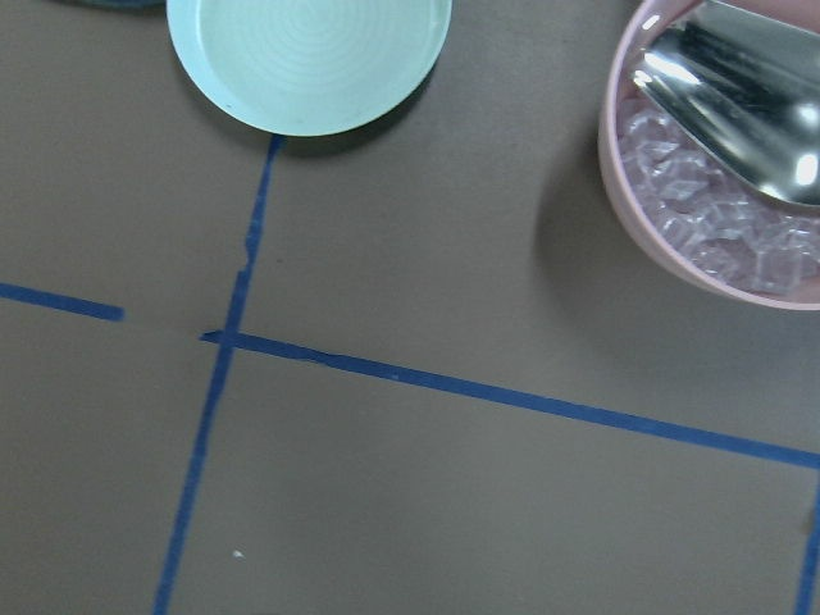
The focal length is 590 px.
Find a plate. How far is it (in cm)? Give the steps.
Location: (295, 67)
Endpoints: (183, 67), (431, 67)
Size in the image = 431 - 183 = 248 px
Real size ~ 16.4 cm
Depth = focal length * real size / size in the image = 590 * 16.4 / 248 = 39.0 cm
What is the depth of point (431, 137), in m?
0.40
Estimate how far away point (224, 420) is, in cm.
38.9
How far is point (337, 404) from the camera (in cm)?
38.9
